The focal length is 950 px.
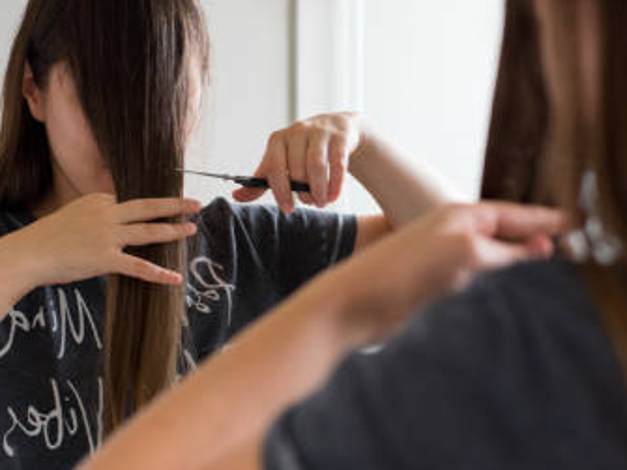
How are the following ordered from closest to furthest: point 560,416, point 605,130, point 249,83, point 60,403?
point 560,416, point 605,130, point 60,403, point 249,83

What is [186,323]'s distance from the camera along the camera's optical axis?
0.76 meters

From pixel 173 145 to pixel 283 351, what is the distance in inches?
17.4

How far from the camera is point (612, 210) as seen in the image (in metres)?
0.29

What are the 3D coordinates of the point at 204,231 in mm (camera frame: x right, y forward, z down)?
(-92, 802, -3)

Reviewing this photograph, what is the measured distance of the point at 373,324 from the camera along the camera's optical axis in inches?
13.3

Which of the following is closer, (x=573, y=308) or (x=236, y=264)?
(x=573, y=308)

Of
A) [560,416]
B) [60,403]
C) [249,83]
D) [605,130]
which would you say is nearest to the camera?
[560,416]

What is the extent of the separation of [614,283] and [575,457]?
0.05 meters

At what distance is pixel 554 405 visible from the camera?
0.80 ft

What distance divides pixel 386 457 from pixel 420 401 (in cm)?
2

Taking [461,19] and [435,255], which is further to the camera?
[461,19]

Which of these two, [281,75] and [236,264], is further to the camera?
[281,75]

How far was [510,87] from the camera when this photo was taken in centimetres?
44

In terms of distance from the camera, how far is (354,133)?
0.76m

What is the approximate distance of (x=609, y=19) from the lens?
296mm

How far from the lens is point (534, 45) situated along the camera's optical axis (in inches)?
15.9

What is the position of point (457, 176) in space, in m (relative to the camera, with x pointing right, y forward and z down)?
(0.18, 1.20, -0.07)

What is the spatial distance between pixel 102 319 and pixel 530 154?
407mm

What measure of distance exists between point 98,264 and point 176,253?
101 millimetres

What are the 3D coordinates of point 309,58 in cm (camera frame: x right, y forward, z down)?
(0, 110, -21)

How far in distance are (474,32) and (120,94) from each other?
598mm

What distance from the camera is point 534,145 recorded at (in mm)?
456
